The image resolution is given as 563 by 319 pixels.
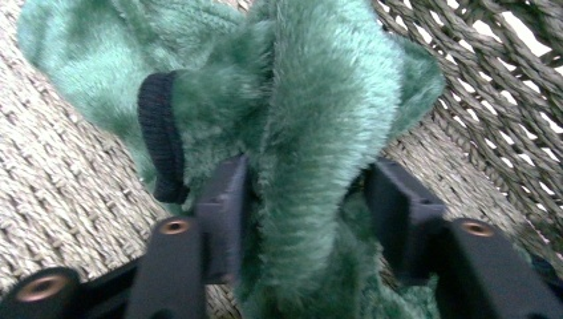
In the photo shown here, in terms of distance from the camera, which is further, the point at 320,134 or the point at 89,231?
the point at 89,231

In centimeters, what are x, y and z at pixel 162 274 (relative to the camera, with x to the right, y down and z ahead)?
(-2.3, 2.2, 5.5)

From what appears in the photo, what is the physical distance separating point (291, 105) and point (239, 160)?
2.6cm

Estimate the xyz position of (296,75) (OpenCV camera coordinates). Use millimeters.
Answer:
(5, -25, 87)

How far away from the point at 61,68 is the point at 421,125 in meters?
0.178

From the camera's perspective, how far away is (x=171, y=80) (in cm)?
10.5

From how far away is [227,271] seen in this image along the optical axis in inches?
2.97

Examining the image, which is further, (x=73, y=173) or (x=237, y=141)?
(x=73, y=173)

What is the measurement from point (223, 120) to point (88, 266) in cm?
11.1

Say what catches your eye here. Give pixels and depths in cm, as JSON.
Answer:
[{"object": "green fleece", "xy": [312, 120], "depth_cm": 8.5}]

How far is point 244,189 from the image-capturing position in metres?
0.093

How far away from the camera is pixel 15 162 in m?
0.152

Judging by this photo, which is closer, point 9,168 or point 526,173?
point 526,173

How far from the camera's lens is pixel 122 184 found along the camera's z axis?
152mm

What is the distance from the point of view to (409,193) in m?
0.076

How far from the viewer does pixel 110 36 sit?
129mm

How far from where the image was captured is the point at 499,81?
10.9 cm

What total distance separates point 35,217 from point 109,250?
0.043m
